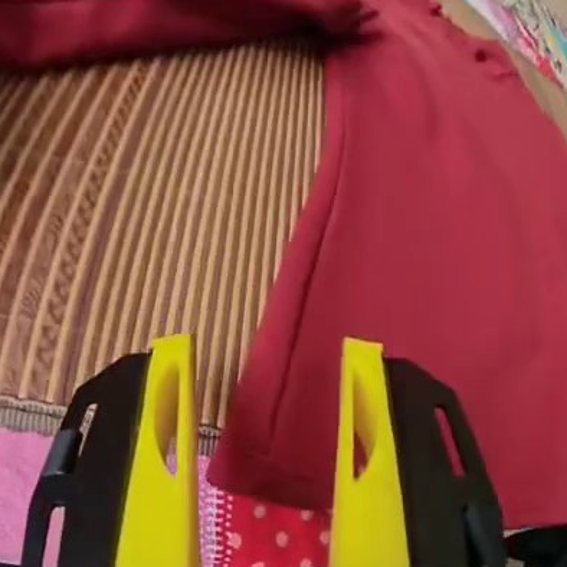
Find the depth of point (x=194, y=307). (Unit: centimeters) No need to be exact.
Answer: Relative to the camera, point (x=194, y=307) sits at a depth of 23 cm.
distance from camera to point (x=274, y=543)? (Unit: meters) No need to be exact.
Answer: The distance between the lens and point (x=274, y=543) is 0.20 m.
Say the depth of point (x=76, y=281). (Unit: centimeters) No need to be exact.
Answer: From the lens, point (x=76, y=281) is about 21 cm away.
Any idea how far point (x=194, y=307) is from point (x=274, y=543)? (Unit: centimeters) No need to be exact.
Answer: The straight-line distance between point (x=194, y=307) and point (x=274, y=543) is 15 cm.
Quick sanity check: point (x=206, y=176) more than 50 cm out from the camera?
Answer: no
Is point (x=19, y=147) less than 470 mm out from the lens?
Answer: yes
